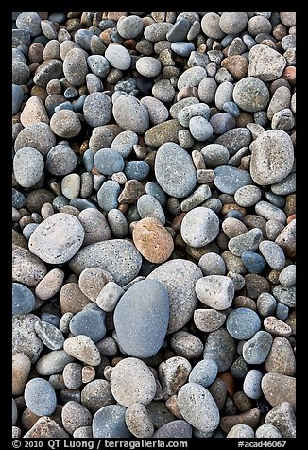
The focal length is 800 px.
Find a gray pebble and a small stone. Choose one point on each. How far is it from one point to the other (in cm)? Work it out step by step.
Gray pebble: at (110, 259), depth ≈ 154.0 cm
Small stone: at (132, 382), depth ≈ 139.6 cm
Difference in the image plane ≈ 21.3 cm
Depth difference = 154.0 - 139.6 = 14.4 cm
Straight-line distance = √(difference in the image plane² + depth difference²) = √(21.3² + 14.4²) = 25.7 cm
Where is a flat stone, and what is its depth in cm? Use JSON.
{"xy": [179, 289], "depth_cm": 148.7}
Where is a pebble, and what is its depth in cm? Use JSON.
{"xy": [142, 319], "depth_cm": 143.6}
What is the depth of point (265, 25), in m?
1.807
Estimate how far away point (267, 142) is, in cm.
161.4
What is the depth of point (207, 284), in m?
1.473
